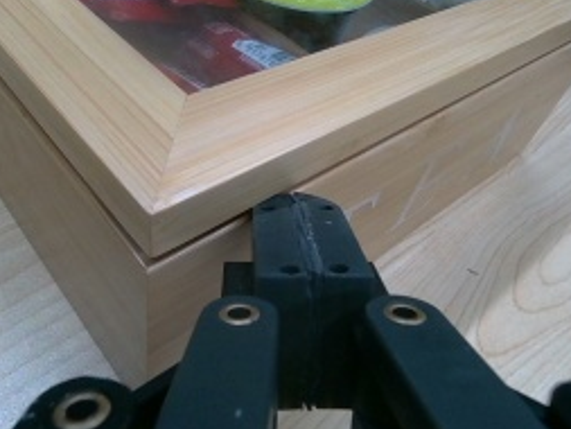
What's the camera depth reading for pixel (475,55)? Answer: The depth of pixel (475,55) is 5.3 inches.
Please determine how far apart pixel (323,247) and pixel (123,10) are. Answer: The 3D distance between pixel (323,247) and pixel (123,10) comes to 3.9 inches.
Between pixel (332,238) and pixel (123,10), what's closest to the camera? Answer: Pixel (332,238) and pixel (123,10) differ in depth, and the closer of them is pixel (332,238).
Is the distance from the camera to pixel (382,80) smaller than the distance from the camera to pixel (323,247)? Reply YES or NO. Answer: NO
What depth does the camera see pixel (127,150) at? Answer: The distance from the camera to pixel (127,150) is 3.3 inches.
